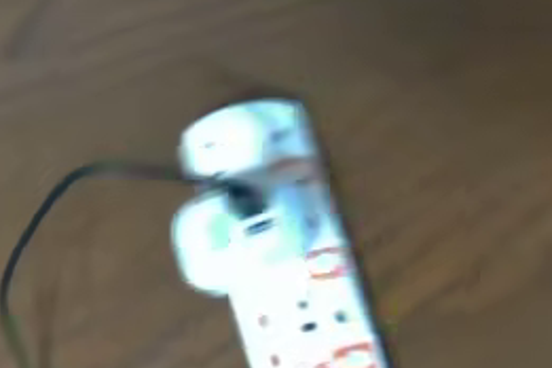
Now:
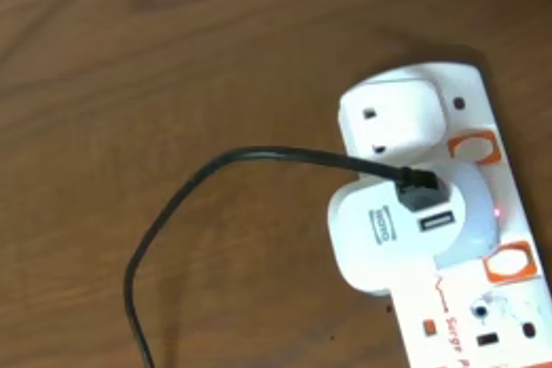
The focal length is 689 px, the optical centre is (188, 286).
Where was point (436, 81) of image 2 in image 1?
[265, 116]
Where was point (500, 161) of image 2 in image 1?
[316, 180]
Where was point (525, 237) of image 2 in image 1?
[339, 243]
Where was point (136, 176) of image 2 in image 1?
[12, 202]
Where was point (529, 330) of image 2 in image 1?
[341, 318]
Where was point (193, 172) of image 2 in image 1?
[63, 197]
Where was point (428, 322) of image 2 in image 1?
[262, 317]
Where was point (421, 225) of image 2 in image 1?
[248, 231]
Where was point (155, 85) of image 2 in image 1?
[29, 121]
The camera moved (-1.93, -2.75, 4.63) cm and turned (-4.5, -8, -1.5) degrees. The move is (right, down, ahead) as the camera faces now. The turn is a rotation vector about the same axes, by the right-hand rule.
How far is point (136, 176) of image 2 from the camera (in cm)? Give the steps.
Same point in image 1: (12, 202)
Lens distortion: small
Corrected for the turn = (12, 202) rotated by (4.5, 8, 1.5) degrees = (113, 146)
Disparity in y = 146 − 176 = -30 px
Pixels from centre = 146 − 286 = -140 px
Depth = (focal length × move down − pixels from centre × move ahead) / disparity = (689 × (-2.75) − (-140) × 4.63) / (-30) = (-1894.75 − (-648.2)) / (-30) = -1246.55 / (-30) = 41.6 cm
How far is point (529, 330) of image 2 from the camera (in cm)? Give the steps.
Same point in image 1: (341, 318)
Lens distortion: small
Corrected for the turn = (341, 318) rotated by (4.5, 8, 1.5) degrees = (446, 269)
Disparity in x = 446 − 529 = -83 px
Pixels from centre = 446 − 188 = 258 px
Depth = (focal length × move right − pixels from centre × move ahead) / disparity = (689 × (-1.93) − 258 × 4.63) / (-83) = (-1329.77 − 1194.54) / (-83) = -2524.31 / (-83) = 30.4 cm
